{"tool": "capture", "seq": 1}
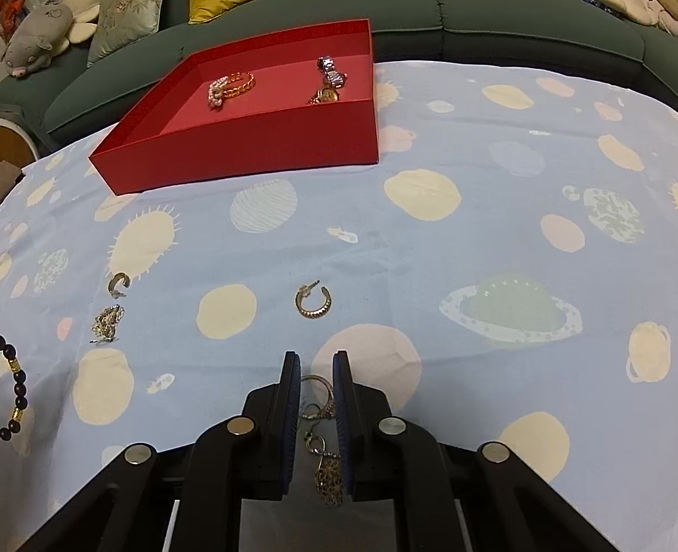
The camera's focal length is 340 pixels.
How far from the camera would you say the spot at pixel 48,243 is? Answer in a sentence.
The spot at pixel 48,243 has a depth from the camera of 24.7 centimetres.
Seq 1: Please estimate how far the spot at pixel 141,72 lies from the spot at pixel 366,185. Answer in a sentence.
The direct distance between the spot at pixel 141,72 and the spot at pixel 366,185 works out to 97.4 centimetres.
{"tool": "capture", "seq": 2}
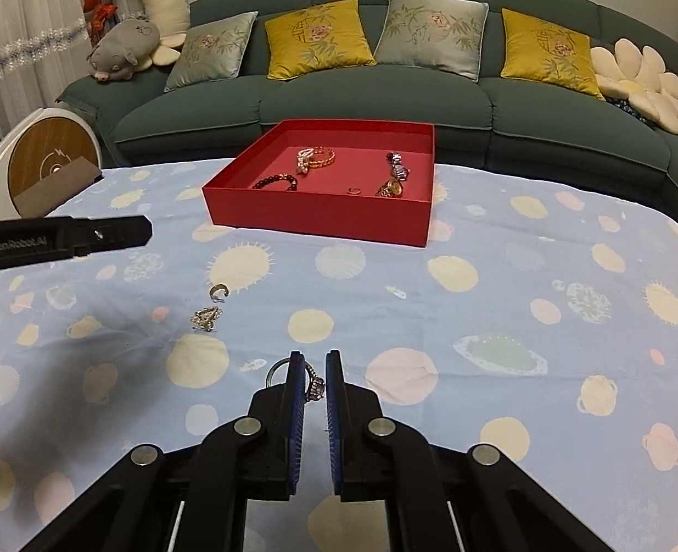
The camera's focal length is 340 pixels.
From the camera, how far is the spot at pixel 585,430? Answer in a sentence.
Seen from the camera, the spot at pixel 585,430 lies at a depth of 16.7 centimetres.
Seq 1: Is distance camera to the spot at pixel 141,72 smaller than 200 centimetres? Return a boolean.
true
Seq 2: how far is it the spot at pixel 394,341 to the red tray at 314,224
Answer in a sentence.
The Euclidean distance from the spot at pixel 394,341 to the red tray at 314,224 measures 14.8 centimetres.
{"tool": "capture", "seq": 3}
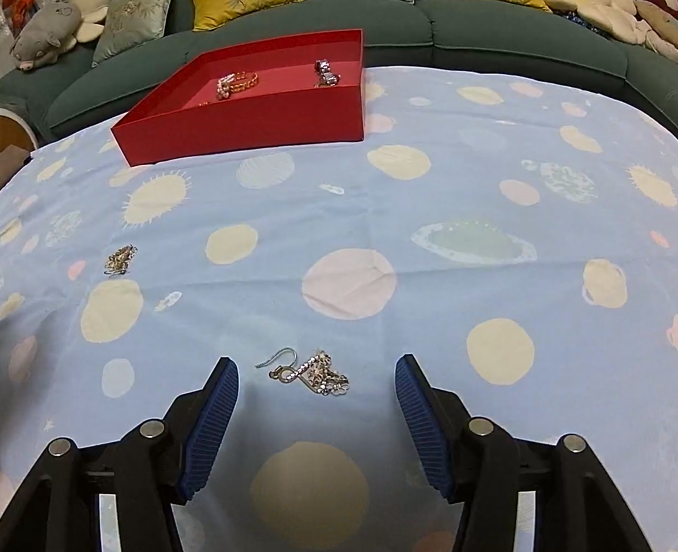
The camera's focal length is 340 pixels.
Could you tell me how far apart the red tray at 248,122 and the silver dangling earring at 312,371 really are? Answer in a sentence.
Taking depth into account, the red tray at 248,122 and the silver dangling earring at 312,371 are 20.6 centimetres apart.
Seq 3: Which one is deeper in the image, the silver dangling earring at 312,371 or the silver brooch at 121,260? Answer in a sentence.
In terms of distance to the camera, between the silver brooch at 121,260 and the silver dangling earring at 312,371 the larger belongs to the silver brooch.
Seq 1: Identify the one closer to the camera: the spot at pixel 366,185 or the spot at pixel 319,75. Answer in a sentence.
Looking at the spot at pixel 366,185 and the spot at pixel 319,75, what sits nearer the lens is the spot at pixel 366,185.
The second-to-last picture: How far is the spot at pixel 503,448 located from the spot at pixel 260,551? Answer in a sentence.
The direct distance between the spot at pixel 503,448 and the spot at pixel 260,551 works out to 15.4 centimetres.
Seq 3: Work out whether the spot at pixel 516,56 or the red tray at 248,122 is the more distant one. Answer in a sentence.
From the camera's viewpoint, the farther of the spot at pixel 516,56 and the red tray at 248,122 is the spot at pixel 516,56.
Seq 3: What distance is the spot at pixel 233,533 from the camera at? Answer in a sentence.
The spot at pixel 233,533 sits 10.2 centimetres from the camera.
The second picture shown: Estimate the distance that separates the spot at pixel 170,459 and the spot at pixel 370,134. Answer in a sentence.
The distance separating the spot at pixel 170,459 and the spot at pixel 370,134 is roughly 50.0 centimetres.
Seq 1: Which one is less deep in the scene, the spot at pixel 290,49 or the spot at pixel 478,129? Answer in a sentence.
Between the spot at pixel 478,129 and the spot at pixel 290,49, the nearer to the camera turns out to be the spot at pixel 478,129.
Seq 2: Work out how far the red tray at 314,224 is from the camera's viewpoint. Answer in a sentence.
The range from the camera to the red tray at 314,224 is 33.2 centimetres.
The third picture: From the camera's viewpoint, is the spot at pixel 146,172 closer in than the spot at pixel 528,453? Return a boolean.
false
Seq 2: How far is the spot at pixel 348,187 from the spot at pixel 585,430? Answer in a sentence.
The actual distance between the spot at pixel 348,187 and the spot at pixel 585,430 is close to 36.4 centimetres.
